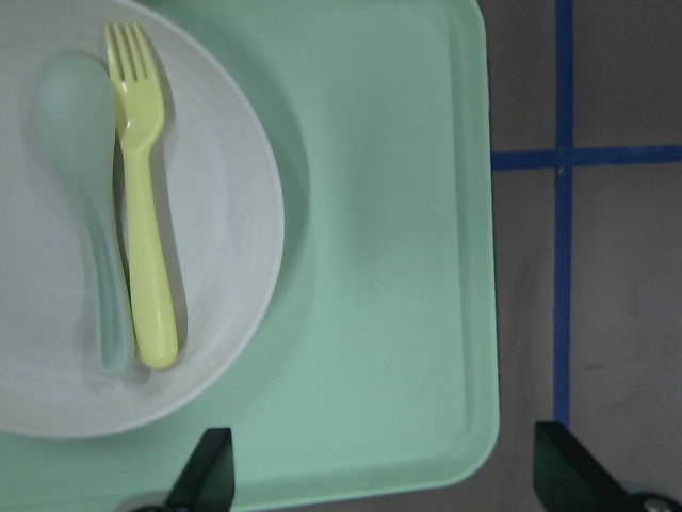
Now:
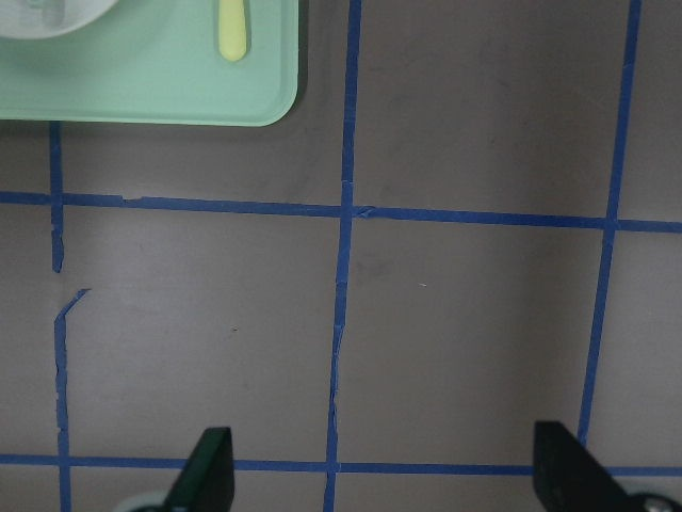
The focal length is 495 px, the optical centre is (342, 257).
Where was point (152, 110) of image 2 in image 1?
[283, 471]
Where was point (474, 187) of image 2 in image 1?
out of view
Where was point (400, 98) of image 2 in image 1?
[628, 399]
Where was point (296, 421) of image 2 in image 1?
out of view
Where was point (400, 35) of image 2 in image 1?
[625, 317]
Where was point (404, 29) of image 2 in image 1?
[631, 308]
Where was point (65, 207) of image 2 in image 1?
out of view
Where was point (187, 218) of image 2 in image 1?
out of view
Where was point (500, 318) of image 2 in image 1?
out of view
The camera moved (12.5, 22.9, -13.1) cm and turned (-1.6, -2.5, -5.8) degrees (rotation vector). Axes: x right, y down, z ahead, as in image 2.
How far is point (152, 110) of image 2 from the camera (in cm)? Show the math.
In image 1: (283, 471)
Lens distortion: small
With the camera's turn undone = (283, 471) rotated by (1.6, 2.5, 5.8) degrees = (285, 448)
Parallax in y = 448 − 110 = 338 px
Pixels from centre = 448 − 257 = 191 px
Depth = (focal length × move down − pixels from centre × move ahead) / parallax = (495 × 22.9 − 191 × (-13.1)) / 338 = (11335.5 − (-2502.1)) / 338 = 13837.6 / 338 = 40.9 cm
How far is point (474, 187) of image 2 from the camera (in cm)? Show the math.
In image 1: out of view, so can't triangulate
Depth ≈ 43.6 cm
